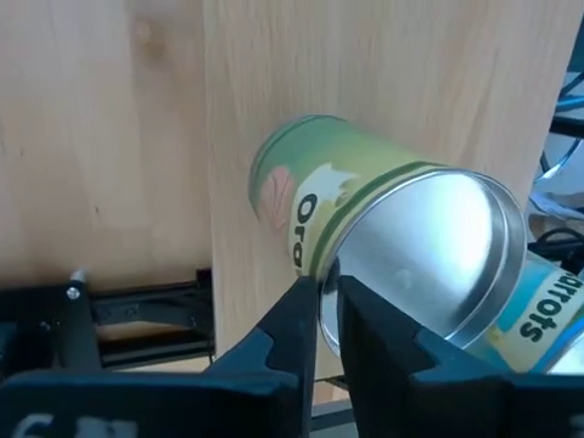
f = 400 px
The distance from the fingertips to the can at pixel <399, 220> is 0.040 m.
